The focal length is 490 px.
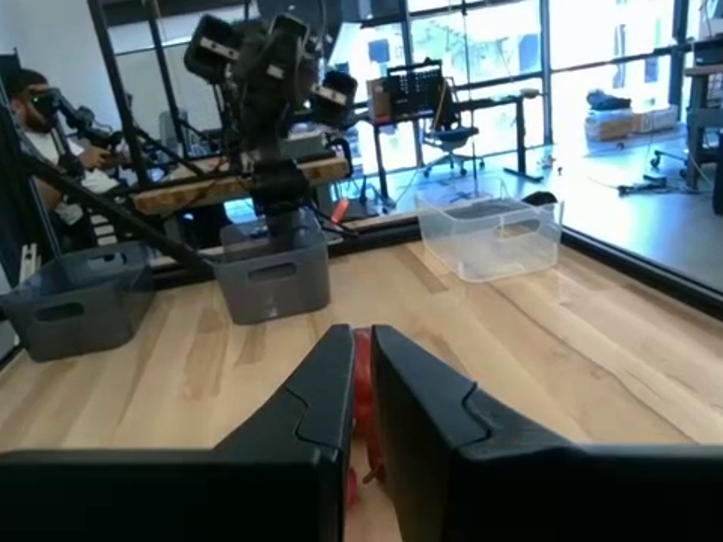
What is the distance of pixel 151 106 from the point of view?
10.121 feet

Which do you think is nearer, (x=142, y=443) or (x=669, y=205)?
(x=142, y=443)

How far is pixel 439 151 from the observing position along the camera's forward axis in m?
4.050

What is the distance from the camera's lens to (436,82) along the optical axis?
365.1cm

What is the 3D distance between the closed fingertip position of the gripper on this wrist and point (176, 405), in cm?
37.8

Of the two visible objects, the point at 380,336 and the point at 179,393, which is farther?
the point at 179,393

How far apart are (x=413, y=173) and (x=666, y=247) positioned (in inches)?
74.62

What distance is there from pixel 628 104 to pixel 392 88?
204.5 centimetres

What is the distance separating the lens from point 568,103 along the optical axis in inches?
163.29

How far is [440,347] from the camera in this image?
1.547 feet

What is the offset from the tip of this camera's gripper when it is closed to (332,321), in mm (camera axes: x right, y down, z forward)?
(-37, 38, 444)

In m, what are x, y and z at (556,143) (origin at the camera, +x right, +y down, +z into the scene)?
(1.640, -1.076, 4.249)

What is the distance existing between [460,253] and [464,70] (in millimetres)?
3666

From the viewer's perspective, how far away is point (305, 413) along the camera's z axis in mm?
66

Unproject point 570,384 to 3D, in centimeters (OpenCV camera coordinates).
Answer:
(16.2, 8.9, 39.4)

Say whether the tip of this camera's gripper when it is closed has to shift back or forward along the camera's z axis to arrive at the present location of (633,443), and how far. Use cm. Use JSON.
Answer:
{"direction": "forward", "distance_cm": 21.9}

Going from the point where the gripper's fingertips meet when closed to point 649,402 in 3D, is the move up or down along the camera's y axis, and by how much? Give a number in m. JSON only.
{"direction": "down", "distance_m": 0.076}

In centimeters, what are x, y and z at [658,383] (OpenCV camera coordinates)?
(22.3, 8.5, 38.2)

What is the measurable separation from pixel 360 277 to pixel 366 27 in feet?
11.450

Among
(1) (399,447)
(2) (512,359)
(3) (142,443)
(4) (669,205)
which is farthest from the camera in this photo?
(4) (669,205)

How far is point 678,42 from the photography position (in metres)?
3.905

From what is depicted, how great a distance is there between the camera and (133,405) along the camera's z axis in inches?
17.31

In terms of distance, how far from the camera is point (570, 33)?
154.87 inches

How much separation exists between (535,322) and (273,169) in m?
0.354

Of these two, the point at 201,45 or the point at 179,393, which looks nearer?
the point at 179,393

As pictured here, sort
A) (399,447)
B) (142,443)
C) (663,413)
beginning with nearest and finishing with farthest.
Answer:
(399,447) < (663,413) < (142,443)

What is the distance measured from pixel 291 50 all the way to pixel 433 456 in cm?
48.8
